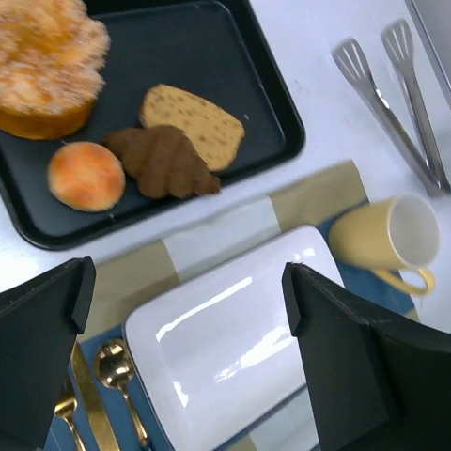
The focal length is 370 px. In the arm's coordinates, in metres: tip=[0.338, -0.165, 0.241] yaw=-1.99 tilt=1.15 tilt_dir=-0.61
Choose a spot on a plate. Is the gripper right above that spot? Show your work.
Plate: at (214, 349)
Spot straight below the gripper: (106, 294)
Error right in the picture ~ 0.106 m
Error up in the picture ~ -0.052 m
Picture right, in the arm's axes = (cos(yaw), sin(yaw)) = (cos(-1.99), sin(-1.99)) = (-0.407, -0.913)
Picture up, in the arm's axes = (-sin(yaw), cos(yaw)) = (0.913, -0.407)
Move = error right * picture right + error up * picture up = 0.106 * (-0.407, -0.913) + (-0.052) * (0.913, -0.407) = (-0.091, -0.076) m
New position = tip + move = (0.338, -0.165) + (-0.091, -0.076) = (0.247, -0.241) m
Length of the move = sqrt((-0.091)**2 + (-0.076)**2) = 0.119 m
Lined up (within 0.02 m)? 0.119 >= 0.02, so no
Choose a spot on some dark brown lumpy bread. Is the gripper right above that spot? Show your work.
Dark brown lumpy bread: at (158, 155)
Spot straight below the gripper: (106, 294)
Error right in the picture ~ 0.029 m
Error up in the picture ~ 0.120 m
Picture right, in the arm's axes = (cos(yaw), sin(yaw)) = (cos(-1.99), sin(-1.99)) = (-0.407, -0.913)
Picture up, in the arm's axes = (-sin(yaw), cos(yaw)) = (0.913, -0.407)
Move = error right * picture right + error up * picture up = 0.029 * (-0.407, -0.913) + 0.120 * (0.913, -0.407) = (0.098, -0.075) m
New position = tip + move = (0.338, -0.165) + (0.098, -0.075) = (0.436, -0.240) m
Length of the move = sqrt(0.098**2 + (-0.075)**2) = 0.123 m
Lined up (within 0.02 m)? 0.123 >= 0.02, so no
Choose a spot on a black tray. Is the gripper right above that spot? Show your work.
Black tray: at (202, 47)
Spot straight below the gripper: (106, 294)
Error right in the picture ~ 0.094 m
Error up in the picture ~ 0.295 m
Picture right, in the arm's axes = (cos(yaw), sin(yaw)) = (cos(-1.99), sin(-1.99)) = (-0.407, -0.913)
Picture up, in the arm's axes = (-sin(yaw), cos(yaw)) = (0.913, -0.407)
Move = error right * picture right + error up * picture up = 0.094 * (-0.407, -0.913) + 0.295 * (0.913, -0.407) = (0.231, -0.206) m
New position = tip + move = (0.338, -0.165) + (0.231, -0.206) = (0.569, -0.371) m
Length of the move = sqrt(0.231**2 + (-0.206)**2) = 0.310 m
Lined up (within 0.02 m)? 0.310 >= 0.02, so no
